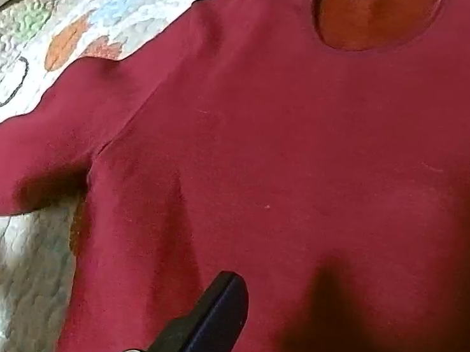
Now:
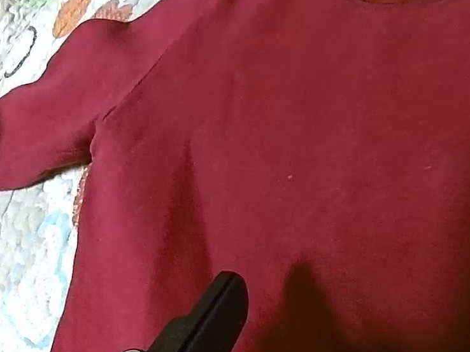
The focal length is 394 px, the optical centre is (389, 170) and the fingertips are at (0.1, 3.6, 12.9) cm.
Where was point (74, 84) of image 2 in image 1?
[69, 119]
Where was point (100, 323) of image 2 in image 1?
[99, 337]
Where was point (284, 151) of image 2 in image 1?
[264, 182]
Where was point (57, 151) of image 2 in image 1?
[53, 180]
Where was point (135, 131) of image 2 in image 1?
[128, 164]
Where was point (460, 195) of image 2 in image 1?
[417, 216]
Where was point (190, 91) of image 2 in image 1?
[179, 129]
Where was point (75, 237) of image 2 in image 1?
[73, 261]
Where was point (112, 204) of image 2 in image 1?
[108, 230]
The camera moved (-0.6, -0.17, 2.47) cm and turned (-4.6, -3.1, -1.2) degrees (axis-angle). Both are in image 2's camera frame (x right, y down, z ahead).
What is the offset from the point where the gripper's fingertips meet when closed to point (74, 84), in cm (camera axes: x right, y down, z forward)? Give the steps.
In image 1: (69, 119)
Lens distortion: too large to triangulate
Depth ≈ 21.7 cm
Right of the camera ≈ -23.3 cm
Down from the camera ≈ -6.3 cm
Offset = (right, down, depth) - fingertips = (-23.3, -6.3, 21.7) - (0.1, 3.6, 12.9) = (-23.4, -9.9, 8.8) cm
Would closing now pinch that exact spot? no
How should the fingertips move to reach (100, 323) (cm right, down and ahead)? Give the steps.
In image 1: (99, 337)
Lens distortion: too large to triangulate
Depth ≈ 14.4 cm
Right of the camera ≈ -14.2 cm
Down from the camera ≈ 7.6 cm
Offset = (right, down, depth) - fingertips = (-14.2, 7.6, 14.4) - (0.1, 3.6, 12.9) = (-14.3, 4.0, 1.5) cm
Would closing now pinch that exact spot? no
